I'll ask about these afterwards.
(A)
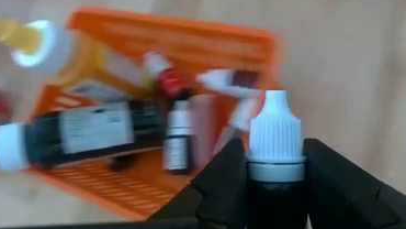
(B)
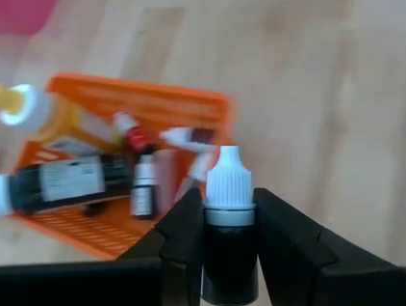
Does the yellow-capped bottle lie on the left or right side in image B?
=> left
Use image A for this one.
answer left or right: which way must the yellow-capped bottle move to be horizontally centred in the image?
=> right
